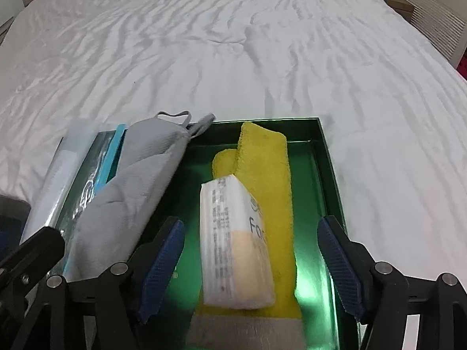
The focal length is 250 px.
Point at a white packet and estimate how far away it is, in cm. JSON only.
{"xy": [235, 246], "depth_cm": 11.7}
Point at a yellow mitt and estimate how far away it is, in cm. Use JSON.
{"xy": [270, 163], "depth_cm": 20.2}
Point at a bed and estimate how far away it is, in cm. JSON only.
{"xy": [207, 24], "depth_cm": 42.8}
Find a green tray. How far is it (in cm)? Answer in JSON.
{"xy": [329, 171], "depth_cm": 20.0}
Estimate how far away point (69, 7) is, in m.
0.633
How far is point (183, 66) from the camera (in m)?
0.332
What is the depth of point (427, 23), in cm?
97.4
